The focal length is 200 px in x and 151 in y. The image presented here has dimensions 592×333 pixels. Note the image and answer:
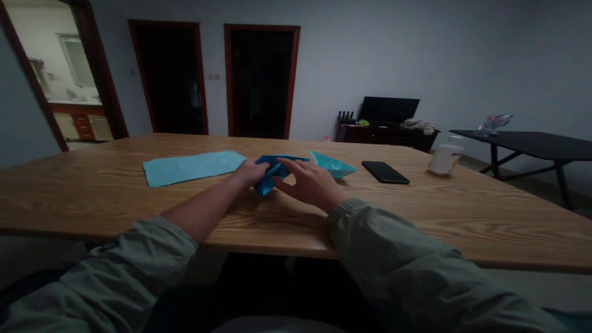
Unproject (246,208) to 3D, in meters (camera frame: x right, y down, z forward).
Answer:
(-0.098, 0.107, 0.385)

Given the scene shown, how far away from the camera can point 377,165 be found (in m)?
0.671

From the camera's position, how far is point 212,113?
249.6cm

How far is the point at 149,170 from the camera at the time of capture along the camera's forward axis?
50.0cm

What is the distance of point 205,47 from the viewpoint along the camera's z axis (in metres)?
1.995

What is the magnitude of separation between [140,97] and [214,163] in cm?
263.1

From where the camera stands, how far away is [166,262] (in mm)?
225

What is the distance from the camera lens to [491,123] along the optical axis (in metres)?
1.591

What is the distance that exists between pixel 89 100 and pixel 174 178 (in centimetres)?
324.7

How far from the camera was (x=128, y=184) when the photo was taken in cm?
43.1

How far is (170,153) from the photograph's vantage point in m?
0.642

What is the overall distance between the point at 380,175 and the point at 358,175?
2.66 inches

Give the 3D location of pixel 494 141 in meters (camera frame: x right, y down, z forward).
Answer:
(1.557, -0.273, 1.682)

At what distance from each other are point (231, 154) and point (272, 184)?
1.160ft

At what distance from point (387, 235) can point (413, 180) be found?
0.370m

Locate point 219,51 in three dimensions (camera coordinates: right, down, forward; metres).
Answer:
(-0.879, -1.762, 2.039)

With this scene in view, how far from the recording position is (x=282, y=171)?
1.450ft
